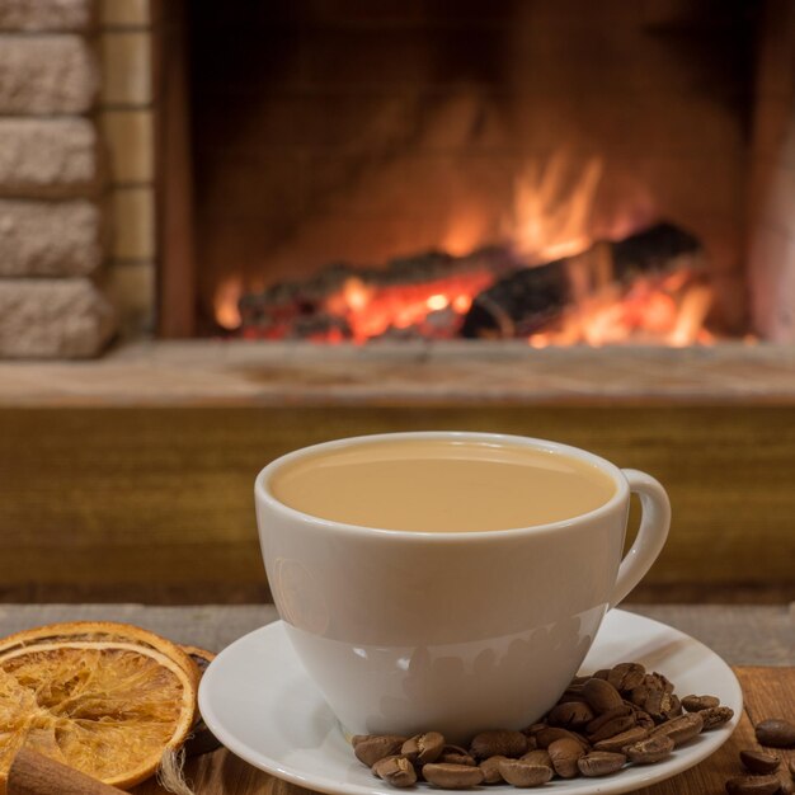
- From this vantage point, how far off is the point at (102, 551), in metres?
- Somewhere near 1.336 metres.
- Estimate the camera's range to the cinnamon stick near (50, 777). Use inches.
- Depth: 19.3 inches.
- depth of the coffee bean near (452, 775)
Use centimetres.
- Somewhere near 51.8 centimetres.
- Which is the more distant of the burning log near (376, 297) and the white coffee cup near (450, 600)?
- The burning log sits farther back.
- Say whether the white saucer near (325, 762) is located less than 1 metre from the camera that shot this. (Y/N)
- Y
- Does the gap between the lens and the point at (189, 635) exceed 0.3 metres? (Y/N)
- Y
